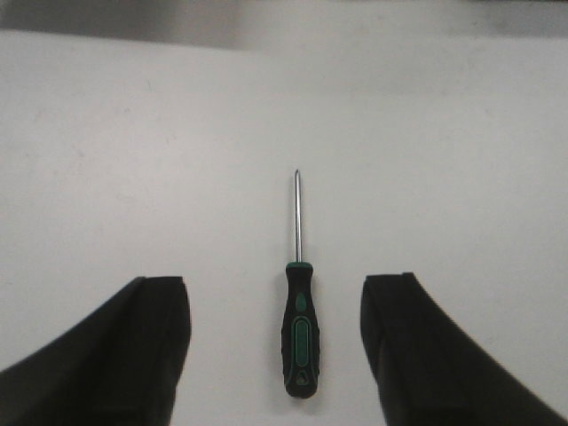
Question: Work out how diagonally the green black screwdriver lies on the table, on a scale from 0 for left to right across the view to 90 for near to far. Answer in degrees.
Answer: 88

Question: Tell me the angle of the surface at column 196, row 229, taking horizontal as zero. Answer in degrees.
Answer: 0

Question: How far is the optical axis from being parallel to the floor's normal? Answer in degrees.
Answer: 21

